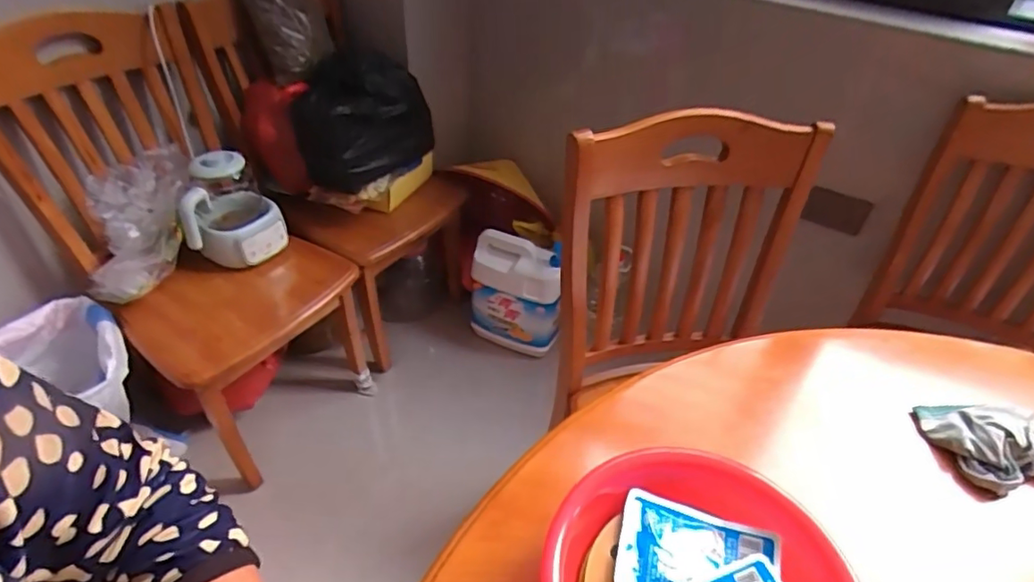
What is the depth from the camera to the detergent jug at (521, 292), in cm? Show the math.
Edge pixels: (515, 235), (515, 351)
True size across the line of sight ≈ 32.3 cm
Size in the image = 351 − 235 = 116 px
Focal length ≈ 550 px
Distance = focal length × true size ÷ size in the image = 550 × 32.3 ÷ 116 = 153.1 cm
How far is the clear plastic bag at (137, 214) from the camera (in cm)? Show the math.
Edge pixels: (138, 154), (142, 295)
True size across the line of sight ≈ 28.7 cm
Size in the image = √((142 − 138)² + (295 − 154)²) = 141 px
Distance = focal length × true size ÷ size in the image = 550 × 28.7 ÷ 141 = 112.0 cm
